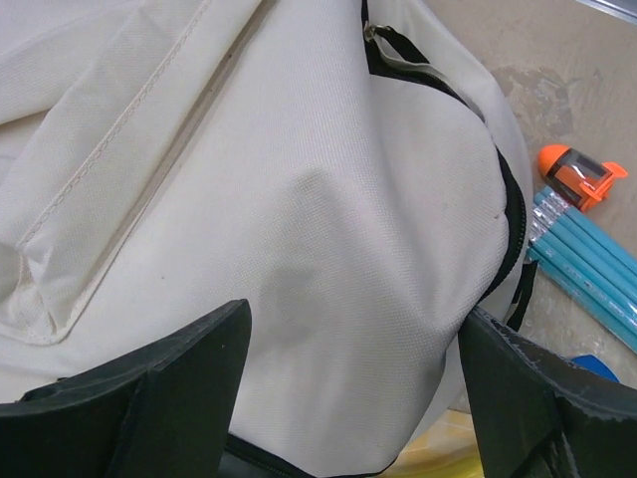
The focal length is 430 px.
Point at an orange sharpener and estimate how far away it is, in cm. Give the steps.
Position in the image: (579, 174)
Opposite edges: (551, 145), (607, 196)
Apparent span = √((607 − 551)² + (196 − 145)²) = 76 px
True span ≈ 4.6 cm
Depth = focal length × true span ÷ apparent span = 430 × 4.6 ÷ 76 = 26.0 cm
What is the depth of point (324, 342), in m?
0.154
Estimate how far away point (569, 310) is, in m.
0.259
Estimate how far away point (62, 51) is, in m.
0.194
